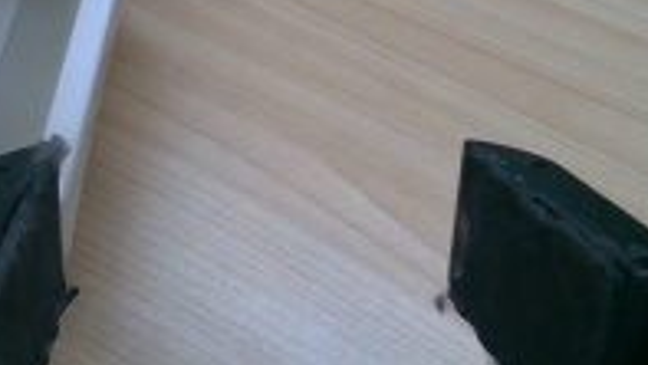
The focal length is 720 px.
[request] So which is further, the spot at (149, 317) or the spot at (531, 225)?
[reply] the spot at (149, 317)
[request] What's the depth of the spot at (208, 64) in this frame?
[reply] 20.9 centimetres
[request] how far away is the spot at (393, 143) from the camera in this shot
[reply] 20.7 centimetres
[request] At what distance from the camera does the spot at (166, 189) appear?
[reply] 18.3 centimetres
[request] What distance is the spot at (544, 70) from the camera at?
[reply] 23.6 centimetres
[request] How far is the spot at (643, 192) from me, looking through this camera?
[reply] 21.7 centimetres
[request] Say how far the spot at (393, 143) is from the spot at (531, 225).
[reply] 12.3 centimetres
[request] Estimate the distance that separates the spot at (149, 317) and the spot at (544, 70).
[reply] 14.6 centimetres
